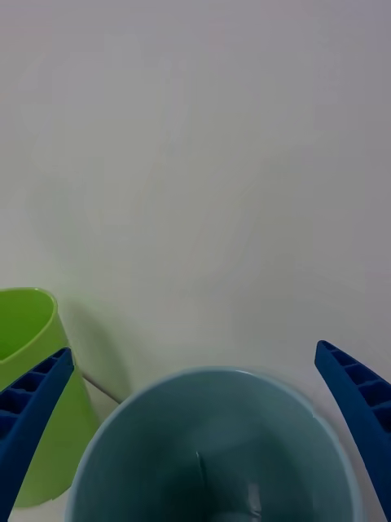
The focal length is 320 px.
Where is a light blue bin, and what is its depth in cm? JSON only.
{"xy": [215, 444], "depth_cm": 28.5}
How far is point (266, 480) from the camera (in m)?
0.269
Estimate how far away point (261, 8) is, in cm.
14.3
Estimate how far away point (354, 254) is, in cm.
16.7
